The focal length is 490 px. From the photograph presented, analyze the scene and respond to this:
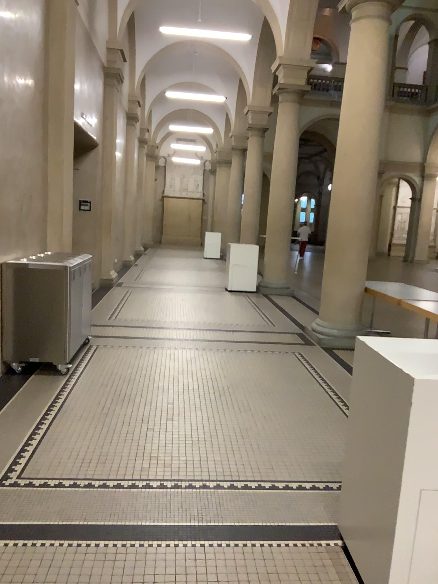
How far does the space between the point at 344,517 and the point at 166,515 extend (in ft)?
2.83

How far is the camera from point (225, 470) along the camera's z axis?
2932mm

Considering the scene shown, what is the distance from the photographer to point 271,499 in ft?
8.63

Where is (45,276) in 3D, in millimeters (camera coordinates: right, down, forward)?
(-1519, -124, 4270)

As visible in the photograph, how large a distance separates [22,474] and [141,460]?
67cm

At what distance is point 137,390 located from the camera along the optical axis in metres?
4.15

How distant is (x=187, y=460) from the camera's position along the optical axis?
9.88 ft

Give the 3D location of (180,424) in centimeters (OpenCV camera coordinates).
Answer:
(-29, 97, 353)

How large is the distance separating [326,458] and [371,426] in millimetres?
1258

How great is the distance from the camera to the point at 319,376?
479 cm

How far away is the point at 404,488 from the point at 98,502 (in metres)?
1.55

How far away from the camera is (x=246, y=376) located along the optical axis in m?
4.67

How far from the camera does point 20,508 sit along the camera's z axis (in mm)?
2439

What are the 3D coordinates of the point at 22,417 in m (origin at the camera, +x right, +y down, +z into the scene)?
(-1.40, 0.91, 3.49)

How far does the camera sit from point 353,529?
2162 mm

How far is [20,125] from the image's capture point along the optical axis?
4.48 m

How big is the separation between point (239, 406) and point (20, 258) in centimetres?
252

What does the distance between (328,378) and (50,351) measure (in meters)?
2.61
